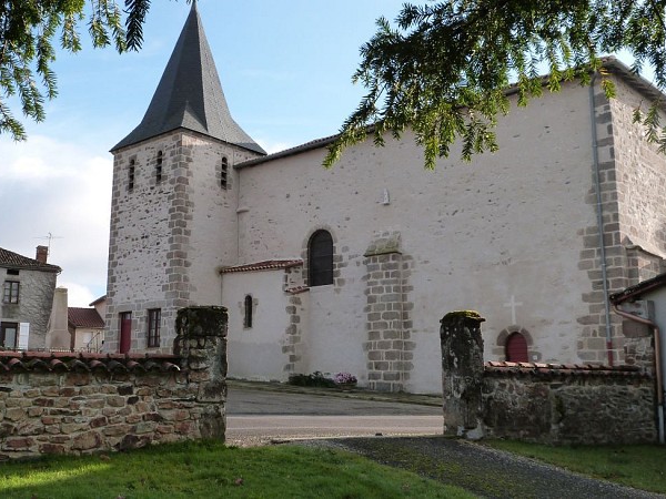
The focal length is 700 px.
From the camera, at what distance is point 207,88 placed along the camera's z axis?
80.5ft

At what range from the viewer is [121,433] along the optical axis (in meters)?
7.30

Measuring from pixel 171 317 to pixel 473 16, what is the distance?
17060 mm

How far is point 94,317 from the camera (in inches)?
1850

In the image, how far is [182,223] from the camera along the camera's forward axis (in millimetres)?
21823

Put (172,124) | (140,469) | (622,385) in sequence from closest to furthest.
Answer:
(140,469) → (622,385) → (172,124)

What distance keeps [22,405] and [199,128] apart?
17.1 meters

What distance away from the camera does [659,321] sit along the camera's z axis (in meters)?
11.5

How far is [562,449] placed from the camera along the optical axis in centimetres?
955

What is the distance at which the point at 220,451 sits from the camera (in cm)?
740

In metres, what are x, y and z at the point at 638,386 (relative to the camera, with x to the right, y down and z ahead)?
(4.71, 2.11, 11.02)

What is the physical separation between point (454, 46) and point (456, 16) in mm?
251

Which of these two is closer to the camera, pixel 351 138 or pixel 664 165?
pixel 351 138

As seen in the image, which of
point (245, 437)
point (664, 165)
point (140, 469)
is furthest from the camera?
point (664, 165)

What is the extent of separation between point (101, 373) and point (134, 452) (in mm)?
899

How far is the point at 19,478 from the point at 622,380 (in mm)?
8605

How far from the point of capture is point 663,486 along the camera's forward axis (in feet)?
26.2

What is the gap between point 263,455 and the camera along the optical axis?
731cm

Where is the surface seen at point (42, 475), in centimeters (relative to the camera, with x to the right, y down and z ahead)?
(-260, 202, 619)

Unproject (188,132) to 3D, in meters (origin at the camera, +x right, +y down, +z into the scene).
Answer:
(-4.68, -3.78, 22.50)

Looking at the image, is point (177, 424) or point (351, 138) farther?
point (177, 424)

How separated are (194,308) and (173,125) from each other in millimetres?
15659
